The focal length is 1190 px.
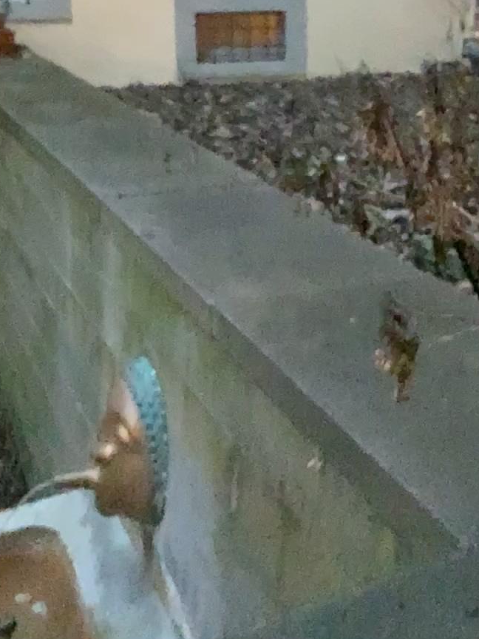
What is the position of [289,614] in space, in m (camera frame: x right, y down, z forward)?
(0.08, 0.45, 1.92)

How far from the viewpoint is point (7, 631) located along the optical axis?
2938 mm

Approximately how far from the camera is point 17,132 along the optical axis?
4.38 metres

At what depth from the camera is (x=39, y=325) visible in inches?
169

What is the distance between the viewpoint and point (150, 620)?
2.76 m

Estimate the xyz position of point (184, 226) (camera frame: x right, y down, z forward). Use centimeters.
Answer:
(-13, -22, 283)

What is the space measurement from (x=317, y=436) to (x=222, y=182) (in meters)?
1.51

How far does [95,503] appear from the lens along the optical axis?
303cm

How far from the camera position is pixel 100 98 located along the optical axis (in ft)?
15.1

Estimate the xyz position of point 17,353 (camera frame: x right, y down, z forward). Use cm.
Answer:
(-83, 12, 465)

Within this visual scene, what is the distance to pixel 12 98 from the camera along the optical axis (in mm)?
4756

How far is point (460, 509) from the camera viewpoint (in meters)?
1.49

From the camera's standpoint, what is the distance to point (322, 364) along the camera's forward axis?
6.52ft
